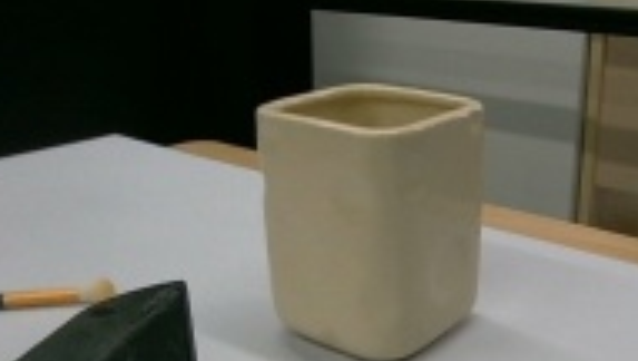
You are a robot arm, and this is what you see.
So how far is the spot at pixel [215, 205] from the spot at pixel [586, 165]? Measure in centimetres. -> Approximately 115.9cm.
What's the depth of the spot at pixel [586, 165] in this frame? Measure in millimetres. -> 1508mm.
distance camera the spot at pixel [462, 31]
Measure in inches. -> Depth: 64.3in.
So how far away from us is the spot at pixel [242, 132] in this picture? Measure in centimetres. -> Around 178.1cm.
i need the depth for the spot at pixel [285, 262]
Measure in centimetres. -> It's 33.2cm away.
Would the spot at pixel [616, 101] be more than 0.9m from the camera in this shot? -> yep
